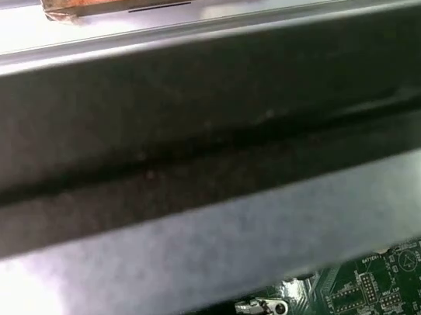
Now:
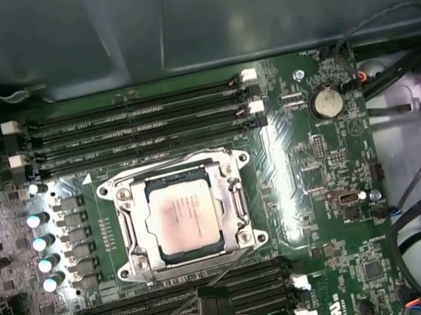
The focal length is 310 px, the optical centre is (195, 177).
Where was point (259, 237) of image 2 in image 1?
out of view
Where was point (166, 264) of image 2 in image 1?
out of view
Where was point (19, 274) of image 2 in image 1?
out of view
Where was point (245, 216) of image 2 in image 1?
out of view
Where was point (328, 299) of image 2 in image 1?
out of view
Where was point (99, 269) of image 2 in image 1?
out of view
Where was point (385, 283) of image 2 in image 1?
out of view
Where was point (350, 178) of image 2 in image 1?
out of view
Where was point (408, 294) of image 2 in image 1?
out of view
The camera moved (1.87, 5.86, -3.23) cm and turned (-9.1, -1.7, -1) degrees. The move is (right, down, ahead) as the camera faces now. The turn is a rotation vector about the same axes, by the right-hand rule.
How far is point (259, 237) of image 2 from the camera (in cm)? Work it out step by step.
In image 1: out of view, so can't triangulate
Depth ≈ 21.0 cm
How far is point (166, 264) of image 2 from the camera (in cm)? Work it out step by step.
In image 1: out of view, so can't triangulate
Depth ≈ 20.1 cm
